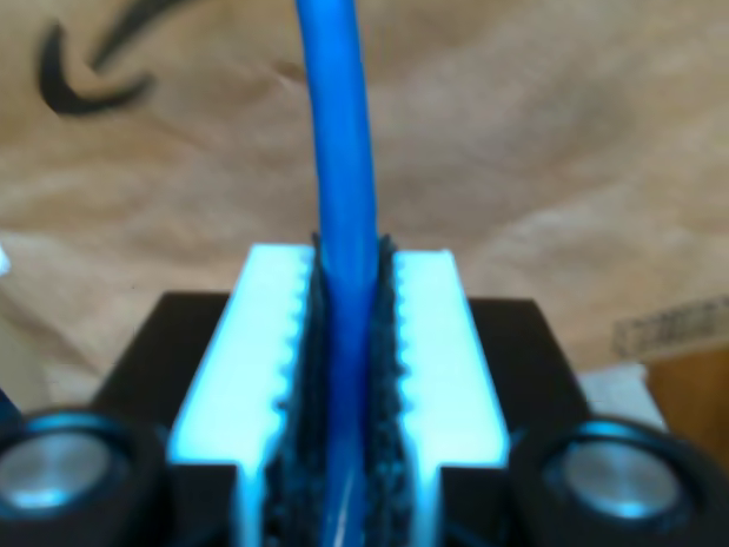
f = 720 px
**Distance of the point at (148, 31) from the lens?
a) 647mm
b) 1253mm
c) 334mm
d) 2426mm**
c

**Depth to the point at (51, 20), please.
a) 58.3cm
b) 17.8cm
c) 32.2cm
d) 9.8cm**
c

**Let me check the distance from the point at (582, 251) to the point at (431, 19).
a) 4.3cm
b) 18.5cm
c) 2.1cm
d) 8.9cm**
b

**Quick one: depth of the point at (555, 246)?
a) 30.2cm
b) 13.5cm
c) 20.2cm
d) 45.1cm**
d

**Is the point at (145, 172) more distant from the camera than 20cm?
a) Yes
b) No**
a

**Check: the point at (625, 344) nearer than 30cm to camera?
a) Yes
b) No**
b

